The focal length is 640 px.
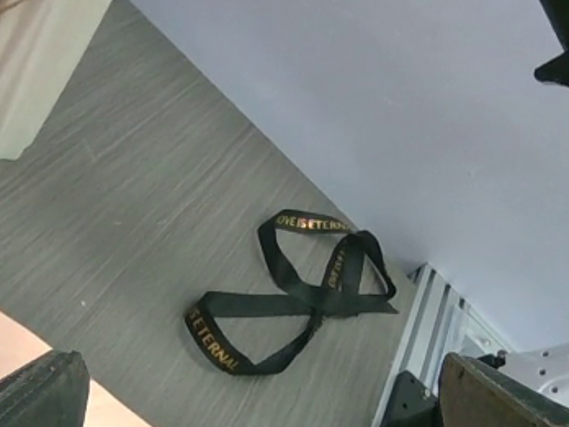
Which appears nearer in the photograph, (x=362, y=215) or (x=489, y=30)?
(x=489, y=30)

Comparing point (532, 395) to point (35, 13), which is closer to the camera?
point (532, 395)

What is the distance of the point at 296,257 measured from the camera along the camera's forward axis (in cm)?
71.1

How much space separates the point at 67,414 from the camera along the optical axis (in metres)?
0.13

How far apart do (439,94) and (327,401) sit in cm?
37.2

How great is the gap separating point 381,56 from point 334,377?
14.42 inches

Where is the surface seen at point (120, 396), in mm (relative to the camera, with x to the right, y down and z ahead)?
(-126, 140, 478)

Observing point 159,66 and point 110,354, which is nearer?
point 110,354

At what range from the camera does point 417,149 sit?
2.609ft

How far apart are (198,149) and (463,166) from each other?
0.32m

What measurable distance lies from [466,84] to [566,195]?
0.590ft

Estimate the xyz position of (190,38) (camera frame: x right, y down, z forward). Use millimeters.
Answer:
(-116, -213, 813)

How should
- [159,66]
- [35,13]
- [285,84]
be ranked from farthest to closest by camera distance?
[285,84], [159,66], [35,13]

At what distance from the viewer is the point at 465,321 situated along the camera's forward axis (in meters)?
0.86

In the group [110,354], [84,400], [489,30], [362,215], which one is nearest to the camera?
[84,400]

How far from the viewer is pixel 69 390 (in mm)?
130

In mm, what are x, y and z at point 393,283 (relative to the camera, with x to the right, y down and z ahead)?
(132, 86, 778)

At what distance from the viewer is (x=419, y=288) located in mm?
837

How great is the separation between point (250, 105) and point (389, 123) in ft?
0.58

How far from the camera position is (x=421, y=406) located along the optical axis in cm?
68.4

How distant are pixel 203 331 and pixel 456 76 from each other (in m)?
0.41

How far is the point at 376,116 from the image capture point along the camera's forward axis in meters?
0.79

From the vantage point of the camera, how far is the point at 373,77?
769 mm
